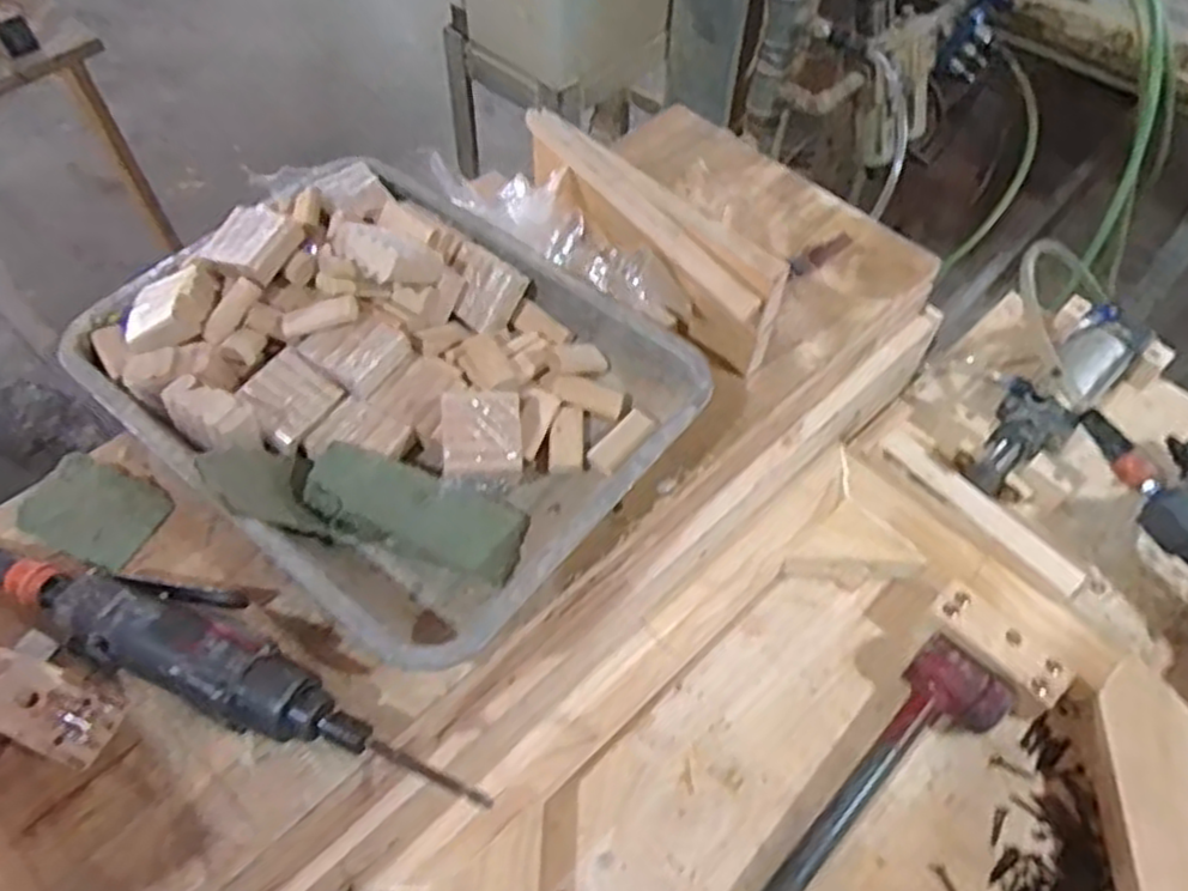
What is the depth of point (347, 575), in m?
0.554
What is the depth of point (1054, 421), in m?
0.745
